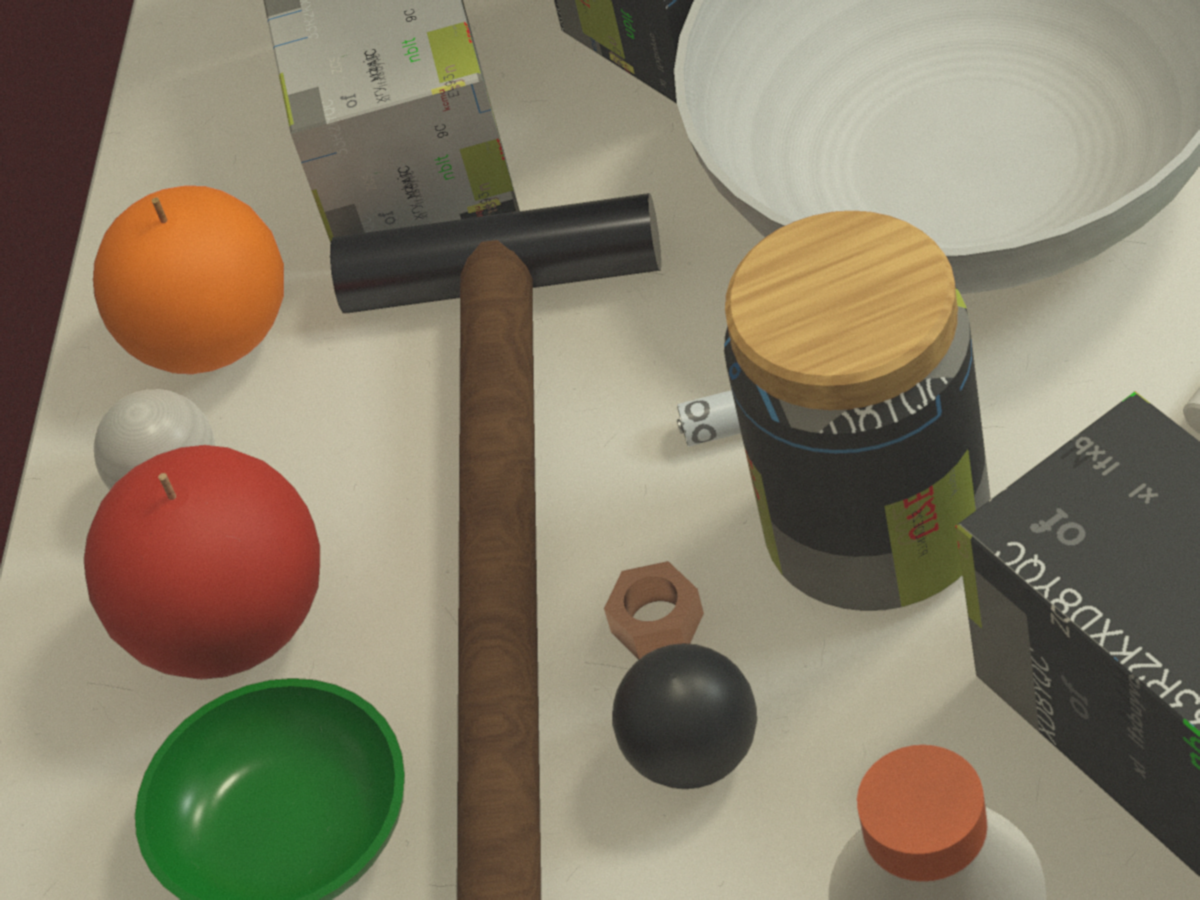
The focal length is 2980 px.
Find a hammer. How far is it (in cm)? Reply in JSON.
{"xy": [497, 482], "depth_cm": 94.1}
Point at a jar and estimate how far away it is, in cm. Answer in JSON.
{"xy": [856, 407], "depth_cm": 83.7}
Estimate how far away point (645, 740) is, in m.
0.862
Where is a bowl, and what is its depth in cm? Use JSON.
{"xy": [950, 119], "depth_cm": 103.3}
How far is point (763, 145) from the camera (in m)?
1.022
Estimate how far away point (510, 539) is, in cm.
92.8
